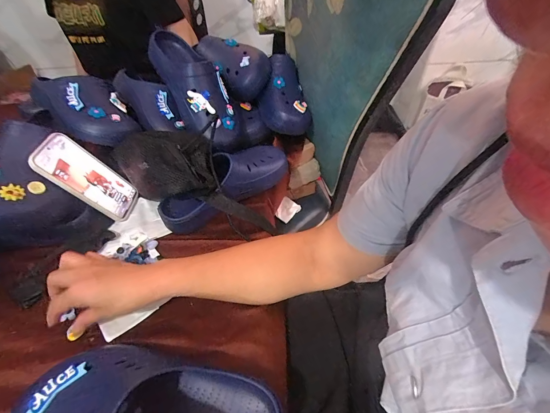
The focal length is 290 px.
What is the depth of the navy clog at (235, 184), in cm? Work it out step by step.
Opposite edges: (160, 218), (281, 150)
Real size parallel to the image plane ≈ 25.3 cm
Apparent size = √((281 - 160)² + (218 - 150)²) = 139 px
Distance from the camera = focal length × real size / apparent size = 290 × 25.3 / 139 = 52.8 cm
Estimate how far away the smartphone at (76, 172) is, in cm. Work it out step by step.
Opposite edges: (37, 146), (134, 206)
Real size parallel to the image plane ≈ 19.6 cm
Apparent size = √((134 - 37)² + (206 - 146)²) = 114 px
Distance from the camera = focal length × real size / apparent size = 290 × 19.6 / 114 = 49.9 cm
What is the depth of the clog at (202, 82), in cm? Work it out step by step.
Opposite edges: (164, 29), (230, 151)
Real size parallel to the image plane ≈ 27.1 cm
Apparent size = √((230 - 164)² + (151 - 29)²) = 139 px
Distance from the camera = focal length × real size / apparent size = 290 × 27.1 / 139 = 56.5 cm
